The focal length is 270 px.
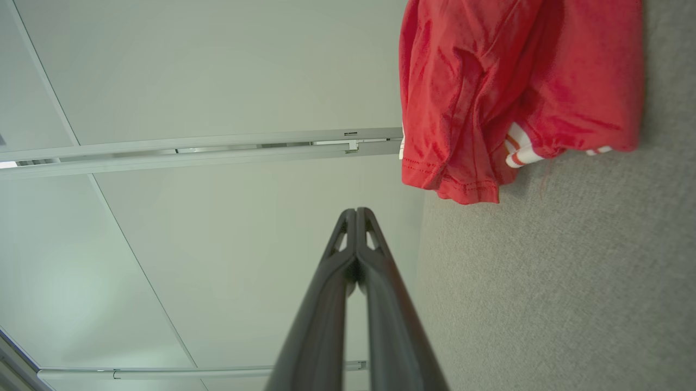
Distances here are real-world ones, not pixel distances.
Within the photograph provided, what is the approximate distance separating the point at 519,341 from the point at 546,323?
0.121ft

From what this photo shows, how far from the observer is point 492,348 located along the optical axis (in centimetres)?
22.5

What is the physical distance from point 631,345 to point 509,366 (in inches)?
4.27

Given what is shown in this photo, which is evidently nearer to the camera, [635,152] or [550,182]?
[635,152]

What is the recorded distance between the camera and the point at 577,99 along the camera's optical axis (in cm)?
11.9

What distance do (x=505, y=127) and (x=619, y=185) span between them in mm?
63

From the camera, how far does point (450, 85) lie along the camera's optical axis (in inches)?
5.43

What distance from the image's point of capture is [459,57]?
0.127 metres

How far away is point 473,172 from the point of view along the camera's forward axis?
0.175m

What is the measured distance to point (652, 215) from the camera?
10.7cm

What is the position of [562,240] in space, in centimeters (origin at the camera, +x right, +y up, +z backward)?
(12.3, -2.7, -15.2)

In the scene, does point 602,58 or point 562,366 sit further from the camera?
point 562,366

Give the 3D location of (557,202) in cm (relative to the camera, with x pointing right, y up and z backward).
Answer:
(12.1, -0.5, -15.4)

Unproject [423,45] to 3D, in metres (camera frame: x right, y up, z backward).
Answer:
(0.051, 0.102, -0.184)

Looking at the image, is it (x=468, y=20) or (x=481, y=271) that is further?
(x=481, y=271)

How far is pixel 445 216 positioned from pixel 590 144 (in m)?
0.201

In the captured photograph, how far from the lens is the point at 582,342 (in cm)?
14.2

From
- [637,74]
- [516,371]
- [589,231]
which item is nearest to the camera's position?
[637,74]

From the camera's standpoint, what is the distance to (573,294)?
14.7 centimetres

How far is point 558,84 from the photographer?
127 millimetres

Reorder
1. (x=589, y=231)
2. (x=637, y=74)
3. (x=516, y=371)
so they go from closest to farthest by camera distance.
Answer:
(x=637, y=74)
(x=589, y=231)
(x=516, y=371)

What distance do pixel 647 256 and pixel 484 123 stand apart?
0.095 metres

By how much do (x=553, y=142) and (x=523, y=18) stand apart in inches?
2.36
